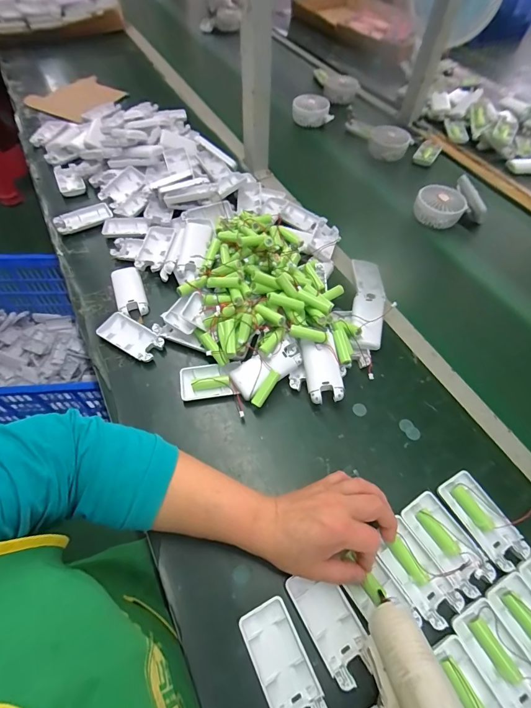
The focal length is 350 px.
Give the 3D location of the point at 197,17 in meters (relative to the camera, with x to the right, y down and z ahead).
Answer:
(-0.281, -1.392, 1.441)

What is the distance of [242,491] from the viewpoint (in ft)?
1.139

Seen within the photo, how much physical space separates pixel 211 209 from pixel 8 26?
1328 mm

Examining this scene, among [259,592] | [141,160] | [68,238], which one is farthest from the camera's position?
[141,160]

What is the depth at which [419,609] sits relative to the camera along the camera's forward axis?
34.2cm

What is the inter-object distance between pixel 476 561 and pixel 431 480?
0.086 metres

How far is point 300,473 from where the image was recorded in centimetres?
41.5

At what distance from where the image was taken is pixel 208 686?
31.0cm

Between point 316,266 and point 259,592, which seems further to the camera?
point 316,266

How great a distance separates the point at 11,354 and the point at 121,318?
3.291ft

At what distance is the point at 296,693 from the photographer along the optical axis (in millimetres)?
311

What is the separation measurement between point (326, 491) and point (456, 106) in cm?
100.4

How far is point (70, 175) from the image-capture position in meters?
0.733

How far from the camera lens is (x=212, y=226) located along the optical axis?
587 mm

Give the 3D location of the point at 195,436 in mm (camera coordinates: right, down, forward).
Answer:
(-88, 104, 440)

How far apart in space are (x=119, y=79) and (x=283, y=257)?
40.25 inches

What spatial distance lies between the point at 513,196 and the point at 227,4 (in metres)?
1.181

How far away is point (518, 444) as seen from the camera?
443mm

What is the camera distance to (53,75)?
117.2cm

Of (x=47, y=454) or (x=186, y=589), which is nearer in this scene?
(x=47, y=454)

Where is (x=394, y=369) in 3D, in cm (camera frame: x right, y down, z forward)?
(18.1, 2.2, 49.0)

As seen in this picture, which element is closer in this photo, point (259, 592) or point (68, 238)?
point (259, 592)

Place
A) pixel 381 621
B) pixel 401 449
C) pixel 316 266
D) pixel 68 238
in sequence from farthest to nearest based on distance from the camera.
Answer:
pixel 68 238, pixel 316 266, pixel 401 449, pixel 381 621
